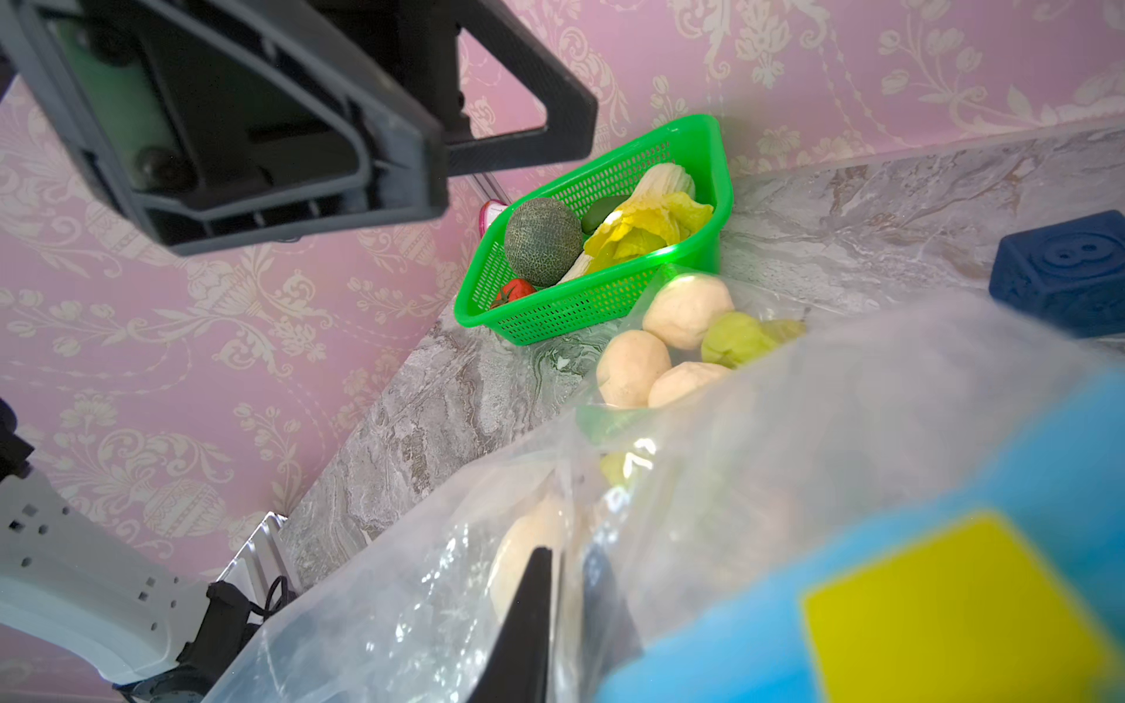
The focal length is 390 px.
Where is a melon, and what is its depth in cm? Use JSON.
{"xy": [545, 228], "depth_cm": 53.9}
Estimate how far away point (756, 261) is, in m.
0.450
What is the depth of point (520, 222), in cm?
54.7
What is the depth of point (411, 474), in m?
0.549
